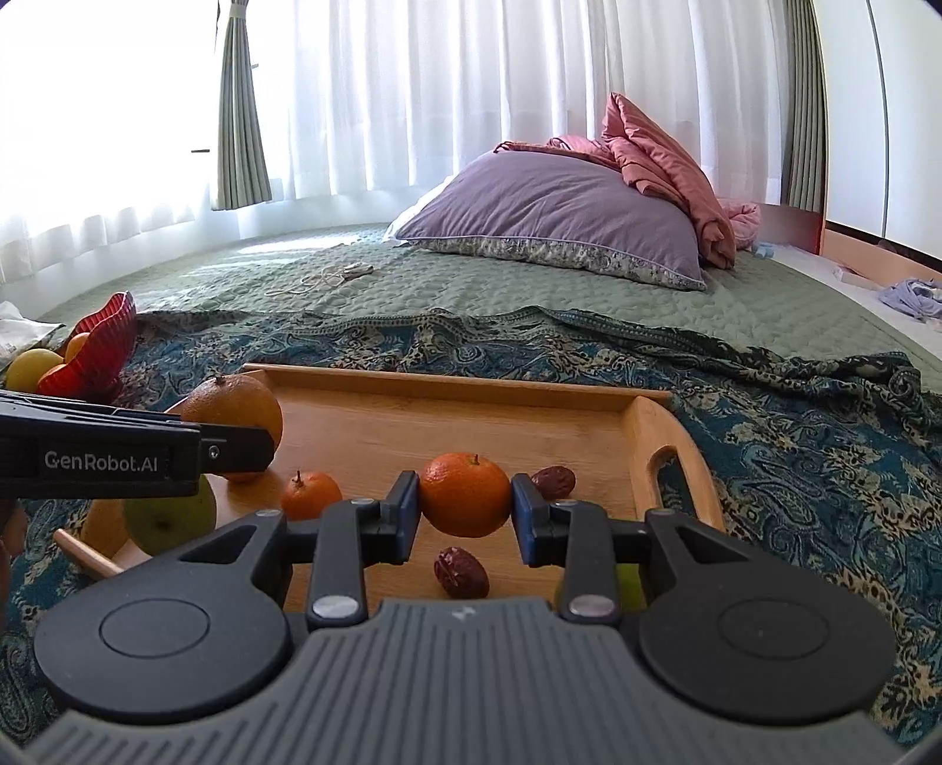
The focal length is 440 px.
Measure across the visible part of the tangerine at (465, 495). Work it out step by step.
True size ≈ 2.7 cm
Edges: (465, 452), (465, 537)
Size in the image = 537 − 452 = 85 px
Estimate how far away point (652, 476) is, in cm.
24.6
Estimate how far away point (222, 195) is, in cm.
139.9
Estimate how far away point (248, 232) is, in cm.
169.8
